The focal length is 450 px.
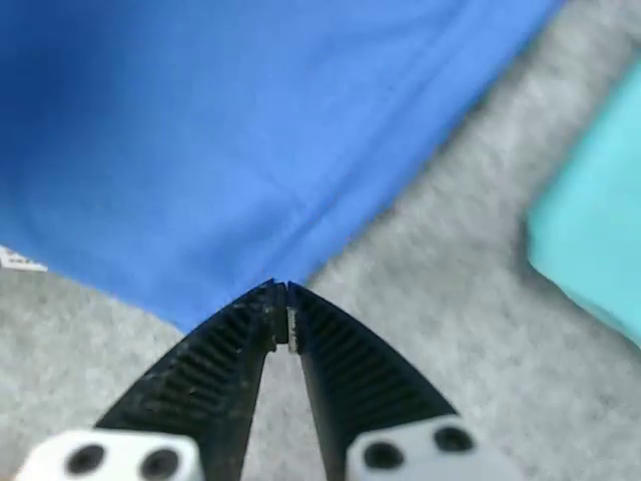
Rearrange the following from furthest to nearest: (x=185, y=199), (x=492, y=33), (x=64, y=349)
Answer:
(x=64, y=349), (x=185, y=199), (x=492, y=33)

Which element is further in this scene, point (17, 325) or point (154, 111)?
point (17, 325)

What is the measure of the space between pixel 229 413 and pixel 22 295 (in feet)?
0.395

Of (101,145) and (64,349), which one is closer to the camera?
(101,145)

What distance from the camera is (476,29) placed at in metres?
0.125

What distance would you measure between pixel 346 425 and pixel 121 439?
3.8 centimetres

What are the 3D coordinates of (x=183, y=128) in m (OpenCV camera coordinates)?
(-0.040, -0.033, 0.140)

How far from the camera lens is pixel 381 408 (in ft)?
0.286

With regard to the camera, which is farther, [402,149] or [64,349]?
[64,349]

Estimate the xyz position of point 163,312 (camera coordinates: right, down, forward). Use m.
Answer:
(-0.055, 0.028, 0.167)

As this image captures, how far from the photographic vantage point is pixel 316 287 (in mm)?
161

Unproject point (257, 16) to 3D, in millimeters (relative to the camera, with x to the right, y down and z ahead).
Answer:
(-16, -61, 127)

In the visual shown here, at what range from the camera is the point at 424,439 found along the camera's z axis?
0.251ft

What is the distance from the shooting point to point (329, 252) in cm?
15.3

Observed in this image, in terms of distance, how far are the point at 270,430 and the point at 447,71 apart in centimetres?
15.1

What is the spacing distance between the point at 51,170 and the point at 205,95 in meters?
0.057

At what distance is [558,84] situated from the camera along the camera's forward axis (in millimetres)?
132

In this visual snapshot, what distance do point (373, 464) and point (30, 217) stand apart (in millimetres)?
138

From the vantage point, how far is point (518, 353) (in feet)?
0.556

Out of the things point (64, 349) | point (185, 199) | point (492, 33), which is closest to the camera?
point (492, 33)

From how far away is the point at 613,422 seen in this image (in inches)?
7.19

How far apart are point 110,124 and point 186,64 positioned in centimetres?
3.1

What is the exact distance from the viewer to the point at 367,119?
5.37 inches
